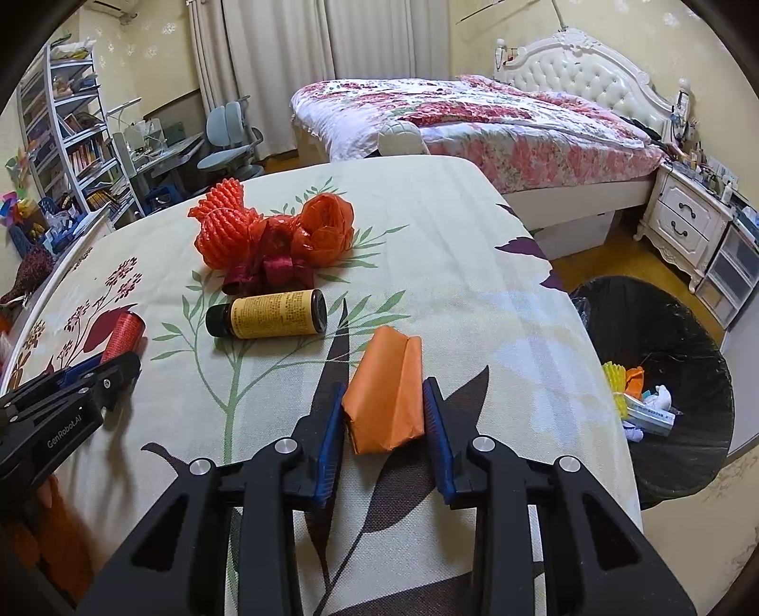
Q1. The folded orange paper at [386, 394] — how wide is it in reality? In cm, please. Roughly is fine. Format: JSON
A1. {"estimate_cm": 3}

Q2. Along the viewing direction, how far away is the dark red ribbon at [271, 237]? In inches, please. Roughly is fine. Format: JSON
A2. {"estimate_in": 7}

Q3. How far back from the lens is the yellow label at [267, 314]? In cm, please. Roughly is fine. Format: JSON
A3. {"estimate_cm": 14}

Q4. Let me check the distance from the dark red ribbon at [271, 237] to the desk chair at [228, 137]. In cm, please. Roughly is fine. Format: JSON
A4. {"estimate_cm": 251}

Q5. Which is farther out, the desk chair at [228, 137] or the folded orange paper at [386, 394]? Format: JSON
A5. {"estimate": "desk chair"}

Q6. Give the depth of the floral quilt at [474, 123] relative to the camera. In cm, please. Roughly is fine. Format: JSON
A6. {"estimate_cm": 58}

